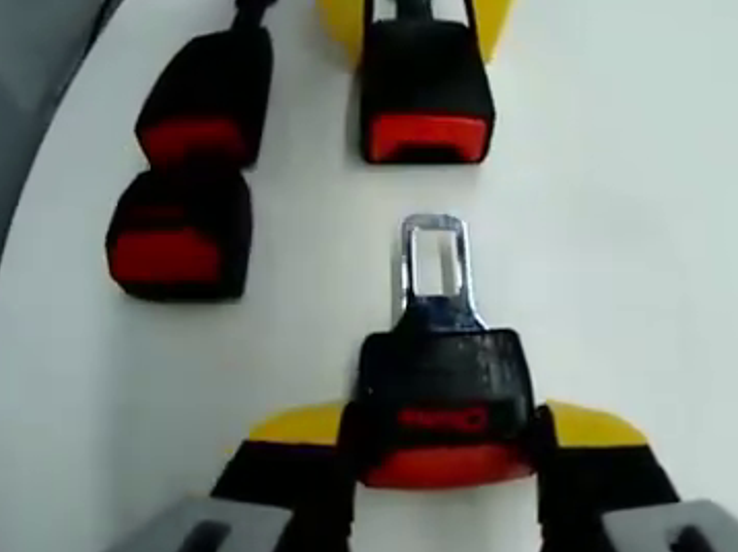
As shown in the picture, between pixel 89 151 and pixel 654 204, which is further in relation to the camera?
pixel 89 151

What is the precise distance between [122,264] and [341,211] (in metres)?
0.085

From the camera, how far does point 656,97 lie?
0.183 metres

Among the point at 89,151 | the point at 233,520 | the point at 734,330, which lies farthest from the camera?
the point at 89,151

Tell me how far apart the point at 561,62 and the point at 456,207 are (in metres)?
0.111

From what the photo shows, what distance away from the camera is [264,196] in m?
0.171

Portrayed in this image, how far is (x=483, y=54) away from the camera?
0.570ft

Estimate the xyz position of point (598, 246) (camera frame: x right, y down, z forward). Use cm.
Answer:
(9.0, -1.0, 15.5)

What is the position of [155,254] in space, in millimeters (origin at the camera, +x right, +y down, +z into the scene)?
(-72, -5, 135)

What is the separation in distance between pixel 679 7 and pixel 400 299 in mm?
306

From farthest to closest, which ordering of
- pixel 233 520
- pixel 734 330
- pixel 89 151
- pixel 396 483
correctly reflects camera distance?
pixel 89 151
pixel 734 330
pixel 396 483
pixel 233 520

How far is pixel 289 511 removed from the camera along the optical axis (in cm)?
7.1

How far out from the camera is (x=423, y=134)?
0.154 m

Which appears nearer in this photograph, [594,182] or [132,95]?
[594,182]

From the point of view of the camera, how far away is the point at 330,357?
0.147 meters

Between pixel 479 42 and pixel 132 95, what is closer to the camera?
pixel 479 42

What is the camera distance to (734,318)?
13.8cm

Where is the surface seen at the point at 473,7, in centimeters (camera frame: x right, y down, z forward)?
(4.1, -11.2, 15.4)

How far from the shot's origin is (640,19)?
21.0 cm

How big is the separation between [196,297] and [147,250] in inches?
0.97

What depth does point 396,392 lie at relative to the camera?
117mm

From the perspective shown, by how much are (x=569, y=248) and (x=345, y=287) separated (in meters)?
0.086

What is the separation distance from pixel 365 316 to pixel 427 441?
5.4 centimetres
